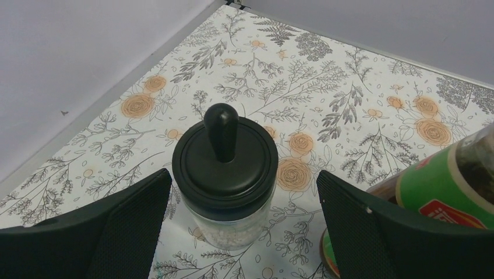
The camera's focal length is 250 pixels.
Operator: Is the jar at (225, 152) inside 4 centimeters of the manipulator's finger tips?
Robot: yes
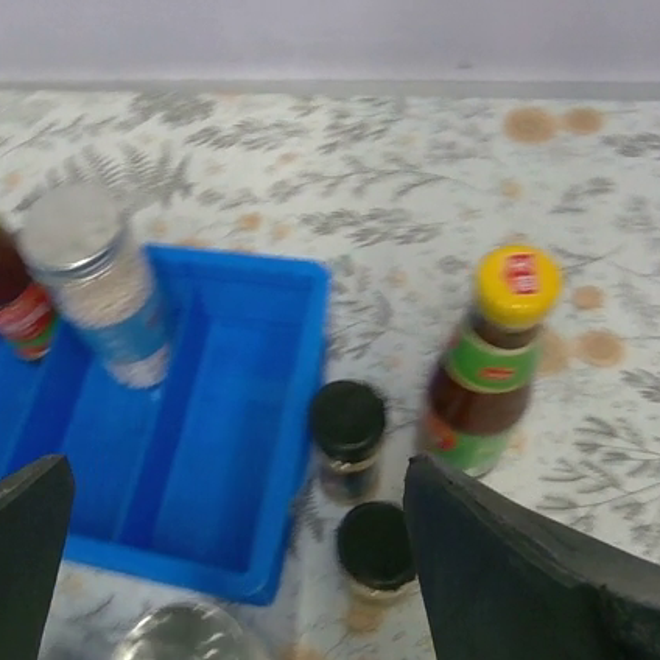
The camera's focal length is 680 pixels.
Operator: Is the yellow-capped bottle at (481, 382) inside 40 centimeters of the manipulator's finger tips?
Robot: yes
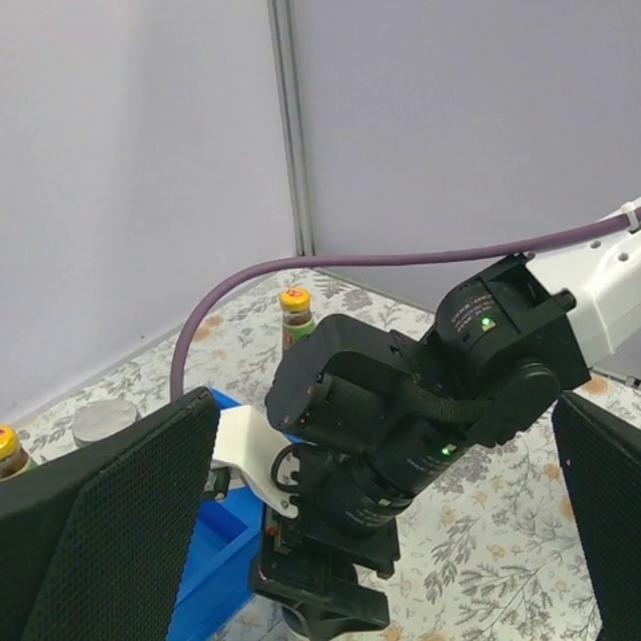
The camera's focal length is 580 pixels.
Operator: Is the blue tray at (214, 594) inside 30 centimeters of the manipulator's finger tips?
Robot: no
